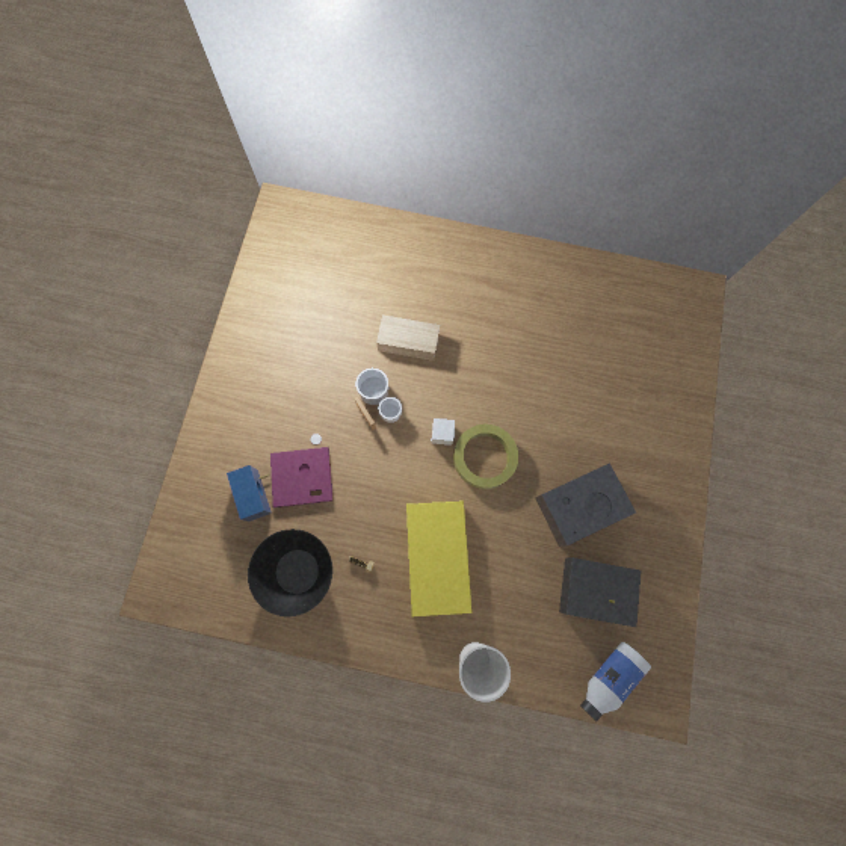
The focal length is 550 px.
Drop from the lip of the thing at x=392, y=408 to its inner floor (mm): 27
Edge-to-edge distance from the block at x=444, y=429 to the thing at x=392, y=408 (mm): 55
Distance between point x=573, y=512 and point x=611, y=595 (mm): 134
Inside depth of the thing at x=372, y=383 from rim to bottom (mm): 35
